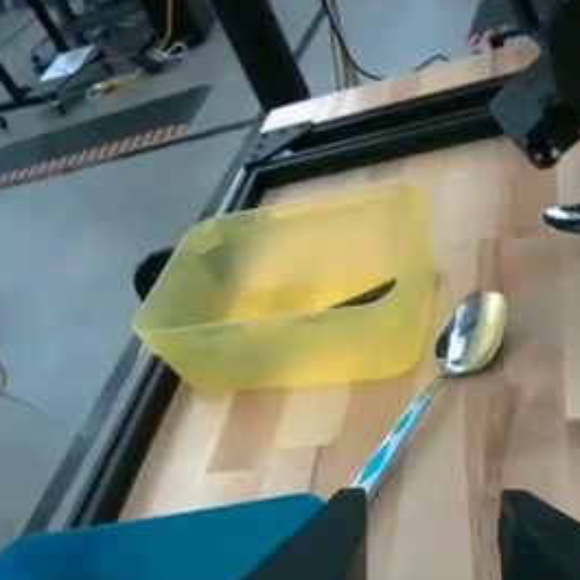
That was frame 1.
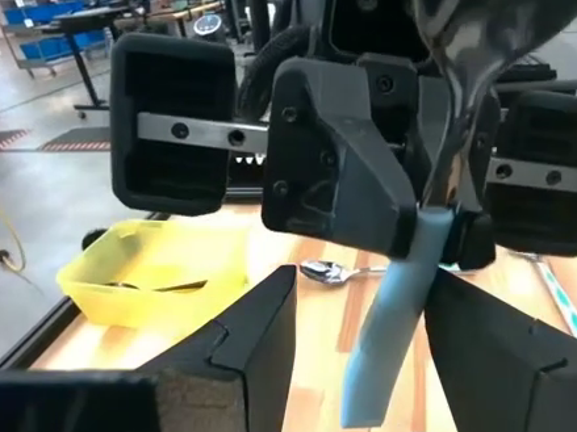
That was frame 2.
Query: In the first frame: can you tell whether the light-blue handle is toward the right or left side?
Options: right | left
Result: right
